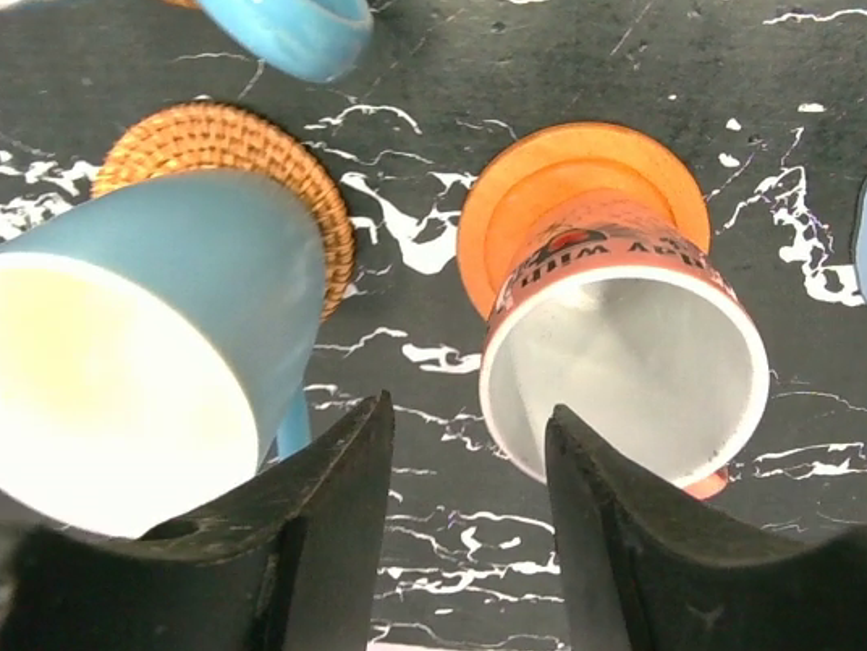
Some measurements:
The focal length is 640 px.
- What's the approach-axis offset to the blue-grey cup at x=169, y=381 from the fingertips? No need to be exact.
- 30 millimeters
- Which way to the rattan coaster at x=183, y=138 from the tool tip, left or right?
- left
- Forward distance along the tool axis, fingertips to the rattan coaster at x=183, y=138? No need to be exact.
- 113 millimeters
- Relative to the hand, does the blue-grey cup at x=169, y=381 fall on the left or right?
- left
